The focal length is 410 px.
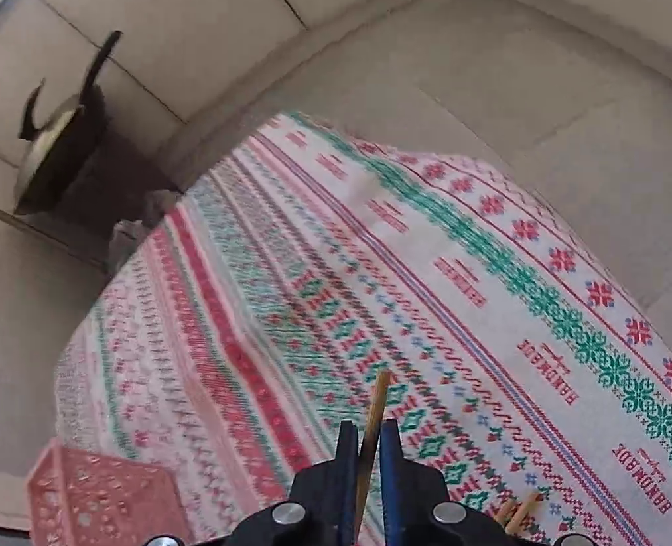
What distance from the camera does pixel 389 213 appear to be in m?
0.267

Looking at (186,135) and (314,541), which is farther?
(186,135)

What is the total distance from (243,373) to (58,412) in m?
0.343

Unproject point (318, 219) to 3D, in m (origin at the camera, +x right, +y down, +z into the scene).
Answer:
(-0.013, -0.037, 0.285)

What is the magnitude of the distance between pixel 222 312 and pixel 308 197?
10.6 centimetres

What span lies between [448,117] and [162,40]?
2.295 ft

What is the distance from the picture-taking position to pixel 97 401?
1.148 feet

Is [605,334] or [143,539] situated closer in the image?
[605,334]

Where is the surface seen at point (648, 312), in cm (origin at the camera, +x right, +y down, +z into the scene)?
(35.3, 3.1, 36.5)

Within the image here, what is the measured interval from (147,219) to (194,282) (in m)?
0.555

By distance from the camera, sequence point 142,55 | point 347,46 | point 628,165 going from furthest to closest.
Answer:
point 347,46, point 142,55, point 628,165

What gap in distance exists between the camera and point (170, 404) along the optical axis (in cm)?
28.5

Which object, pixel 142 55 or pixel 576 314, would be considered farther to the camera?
pixel 142 55

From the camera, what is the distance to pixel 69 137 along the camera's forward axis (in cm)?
64.1

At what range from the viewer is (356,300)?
24.8cm

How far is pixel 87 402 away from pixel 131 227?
364 millimetres

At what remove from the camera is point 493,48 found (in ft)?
2.299

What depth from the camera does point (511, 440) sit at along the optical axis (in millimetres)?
166

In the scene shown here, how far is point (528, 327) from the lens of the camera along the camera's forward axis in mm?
187

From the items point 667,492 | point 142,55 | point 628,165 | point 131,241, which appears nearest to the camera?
point 667,492

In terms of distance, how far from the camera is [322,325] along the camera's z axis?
9.87 inches

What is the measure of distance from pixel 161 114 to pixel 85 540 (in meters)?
1.032

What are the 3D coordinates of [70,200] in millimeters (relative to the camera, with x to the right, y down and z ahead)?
(-564, -174, 732)
